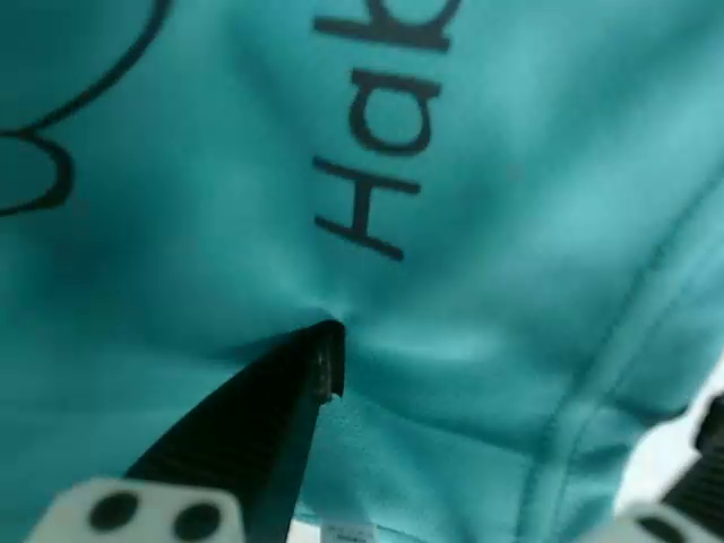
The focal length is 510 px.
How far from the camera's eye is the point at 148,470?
0.083 m

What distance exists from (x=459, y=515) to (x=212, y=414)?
10.2 cm

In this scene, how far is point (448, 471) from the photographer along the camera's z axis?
0.154 meters

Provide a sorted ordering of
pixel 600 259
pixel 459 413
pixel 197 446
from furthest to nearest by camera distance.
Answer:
pixel 459 413 > pixel 600 259 > pixel 197 446

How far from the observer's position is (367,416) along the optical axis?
14.5cm

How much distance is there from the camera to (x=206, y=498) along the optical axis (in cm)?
7.4

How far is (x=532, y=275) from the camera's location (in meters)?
0.114

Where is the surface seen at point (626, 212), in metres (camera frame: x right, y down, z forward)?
(0.052, -0.012, 0.105)

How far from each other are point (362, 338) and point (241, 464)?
0.052 meters

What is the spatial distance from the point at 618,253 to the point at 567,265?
10mm

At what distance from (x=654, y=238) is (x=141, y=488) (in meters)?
0.105

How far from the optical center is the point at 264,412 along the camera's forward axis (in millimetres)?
100

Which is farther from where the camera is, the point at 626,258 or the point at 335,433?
the point at 335,433

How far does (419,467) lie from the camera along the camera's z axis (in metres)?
0.155

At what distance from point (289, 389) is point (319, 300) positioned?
0.029 meters

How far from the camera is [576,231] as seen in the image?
108 millimetres

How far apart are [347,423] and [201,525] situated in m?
0.079

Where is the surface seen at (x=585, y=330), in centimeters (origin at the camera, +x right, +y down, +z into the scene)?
(5.0, 1.4, 12.1)

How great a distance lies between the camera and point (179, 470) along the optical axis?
8.4 centimetres

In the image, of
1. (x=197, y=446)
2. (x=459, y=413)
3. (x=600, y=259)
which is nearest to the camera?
(x=197, y=446)

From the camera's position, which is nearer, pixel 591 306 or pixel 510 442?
pixel 591 306

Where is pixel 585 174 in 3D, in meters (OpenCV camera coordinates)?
(0.042, -0.019, 0.102)

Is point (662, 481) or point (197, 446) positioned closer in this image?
point (197, 446)
